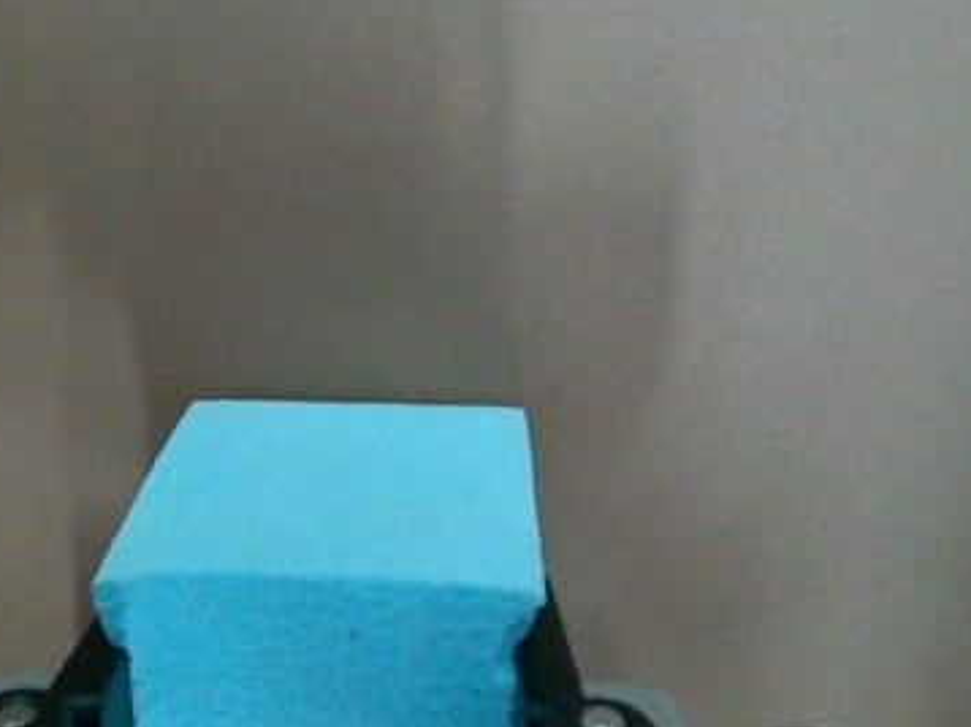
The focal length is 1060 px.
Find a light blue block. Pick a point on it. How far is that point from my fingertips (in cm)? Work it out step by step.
Where the fingertips would meet: pixel (335, 664), depth ≈ 16.4 cm
Light blue block: pixel (318, 587), depth ≈ 13.2 cm
Forward = object depth - fingertip depth = 13.2 - 16.4 = -3.2 cm
Right of the fingertips ≈ 0.0 cm
Down from the fingertips ≈ -2.2 cm
Total distance = √(forward² + right² + down²) = √((-3.2)² + 0.0² + (-2.2)²) = 3.9 cm
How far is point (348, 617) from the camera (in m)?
0.13
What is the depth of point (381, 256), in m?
0.18
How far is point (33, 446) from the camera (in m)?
0.19
